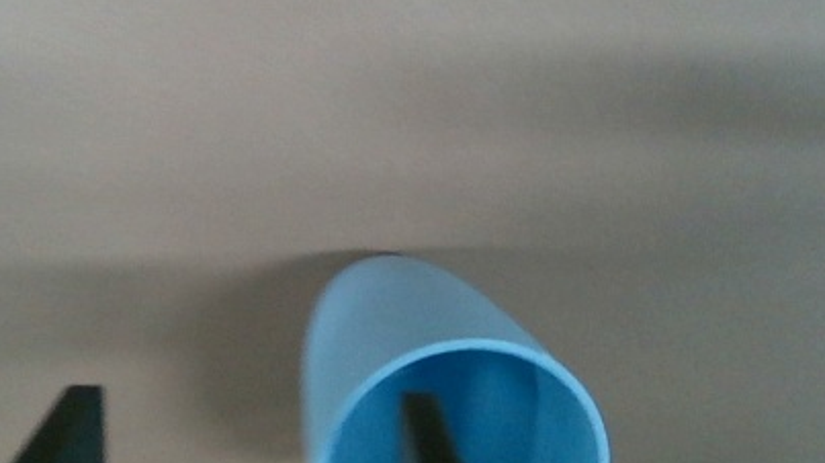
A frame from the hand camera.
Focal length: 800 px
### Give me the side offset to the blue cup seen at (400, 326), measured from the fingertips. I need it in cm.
right: 3.8 centimetres

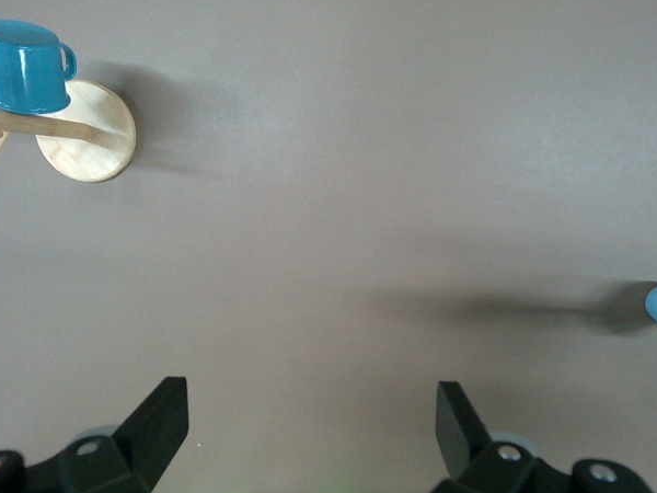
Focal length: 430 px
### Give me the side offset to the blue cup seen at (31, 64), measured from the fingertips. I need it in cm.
left: 29.0 centimetres

